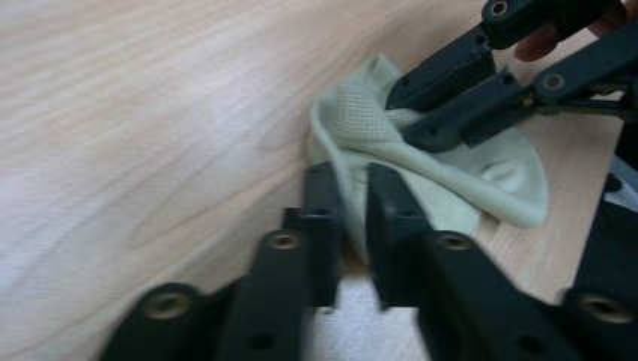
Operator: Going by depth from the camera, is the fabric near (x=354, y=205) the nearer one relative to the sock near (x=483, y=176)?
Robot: Yep.
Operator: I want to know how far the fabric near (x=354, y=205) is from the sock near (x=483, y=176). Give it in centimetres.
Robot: 6.1 centimetres.
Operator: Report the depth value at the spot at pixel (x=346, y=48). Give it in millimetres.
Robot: 152 millimetres.
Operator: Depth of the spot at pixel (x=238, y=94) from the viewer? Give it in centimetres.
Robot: 12.1 centimetres.
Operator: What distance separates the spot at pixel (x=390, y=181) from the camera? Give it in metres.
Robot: 0.087 metres.
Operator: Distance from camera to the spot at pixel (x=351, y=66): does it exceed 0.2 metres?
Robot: Nope.
